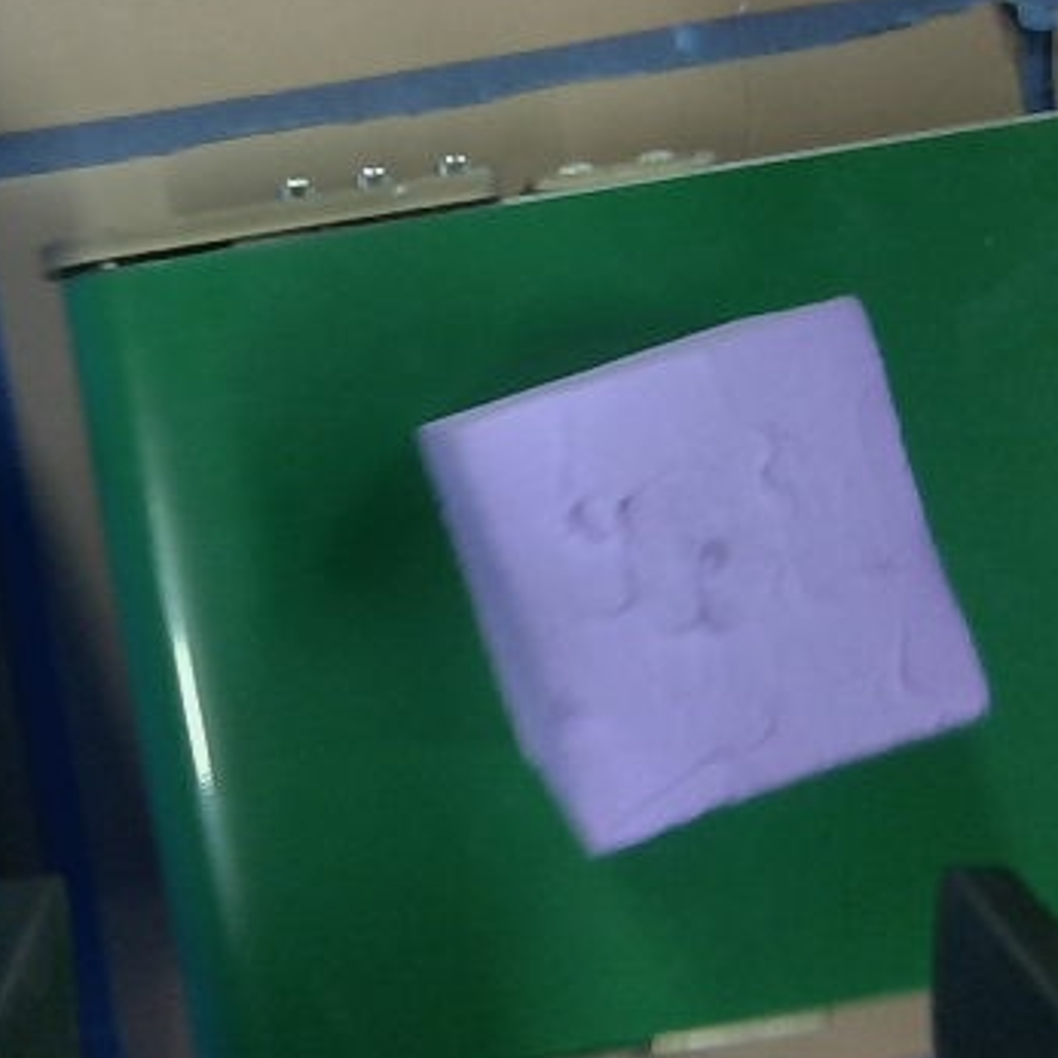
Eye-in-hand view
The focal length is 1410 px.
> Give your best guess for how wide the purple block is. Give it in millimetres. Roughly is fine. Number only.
68
